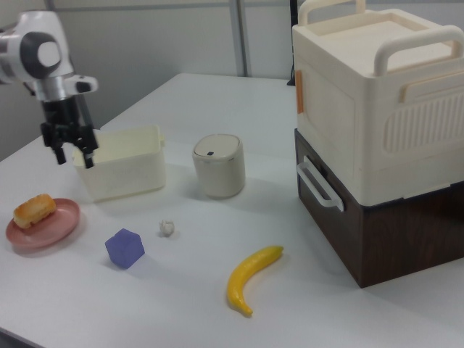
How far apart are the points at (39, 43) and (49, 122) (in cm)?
19.8
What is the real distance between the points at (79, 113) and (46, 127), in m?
0.098
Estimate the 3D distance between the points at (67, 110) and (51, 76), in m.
0.080
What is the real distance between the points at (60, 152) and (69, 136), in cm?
8.8
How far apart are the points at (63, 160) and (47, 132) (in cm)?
7.8
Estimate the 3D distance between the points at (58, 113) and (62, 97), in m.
0.038
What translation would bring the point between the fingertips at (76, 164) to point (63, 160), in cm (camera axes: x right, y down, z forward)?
-3.8, -1.1, 1.9
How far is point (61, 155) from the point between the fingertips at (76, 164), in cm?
4.8
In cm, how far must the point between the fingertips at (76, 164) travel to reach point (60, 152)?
5.2
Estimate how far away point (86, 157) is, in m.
1.014
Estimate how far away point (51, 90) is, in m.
0.935
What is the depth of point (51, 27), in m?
0.898
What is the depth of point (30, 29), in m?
0.849
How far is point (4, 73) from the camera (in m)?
0.836
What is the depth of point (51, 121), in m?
0.973
